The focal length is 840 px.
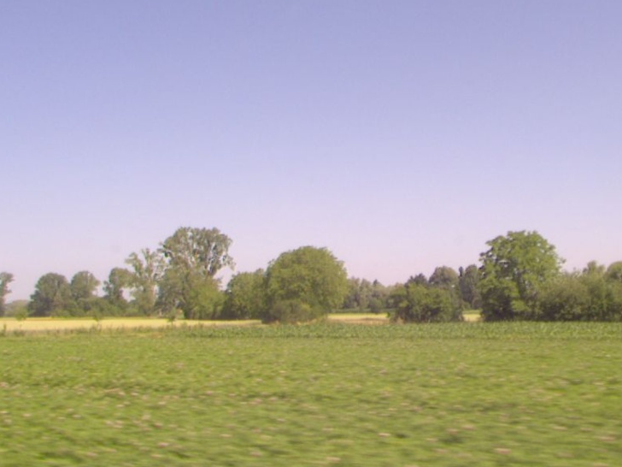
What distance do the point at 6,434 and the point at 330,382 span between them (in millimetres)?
11751

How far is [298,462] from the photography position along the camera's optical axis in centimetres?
929

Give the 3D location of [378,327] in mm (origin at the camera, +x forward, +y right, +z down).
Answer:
(78972, 6482, 8516)

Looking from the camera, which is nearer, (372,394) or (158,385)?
(372,394)

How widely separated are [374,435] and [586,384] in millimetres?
11588

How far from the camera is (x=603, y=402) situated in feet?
55.7

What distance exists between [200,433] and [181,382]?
12.0m

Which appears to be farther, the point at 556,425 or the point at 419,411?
the point at 419,411

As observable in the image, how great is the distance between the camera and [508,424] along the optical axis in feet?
46.9

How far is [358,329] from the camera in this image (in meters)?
76.4

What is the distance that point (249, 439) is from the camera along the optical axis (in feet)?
35.9

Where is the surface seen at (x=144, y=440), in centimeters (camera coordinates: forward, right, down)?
(1115, -218, 263)

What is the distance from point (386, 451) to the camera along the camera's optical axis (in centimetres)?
1004

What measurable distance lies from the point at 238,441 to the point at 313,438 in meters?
1.31

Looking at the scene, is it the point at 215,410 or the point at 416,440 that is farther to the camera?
the point at 215,410

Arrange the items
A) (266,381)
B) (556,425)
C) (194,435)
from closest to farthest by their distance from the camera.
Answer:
(194,435)
(556,425)
(266,381)

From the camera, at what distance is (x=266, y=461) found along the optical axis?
982 cm

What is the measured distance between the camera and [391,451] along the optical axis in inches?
396

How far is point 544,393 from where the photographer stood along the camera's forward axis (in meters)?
18.5

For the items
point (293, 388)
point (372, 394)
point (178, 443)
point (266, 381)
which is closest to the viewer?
point (178, 443)

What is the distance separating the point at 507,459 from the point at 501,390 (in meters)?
11.8

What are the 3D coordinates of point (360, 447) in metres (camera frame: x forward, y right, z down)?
(10.64, 0.64, 2.65)

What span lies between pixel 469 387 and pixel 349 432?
10096mm
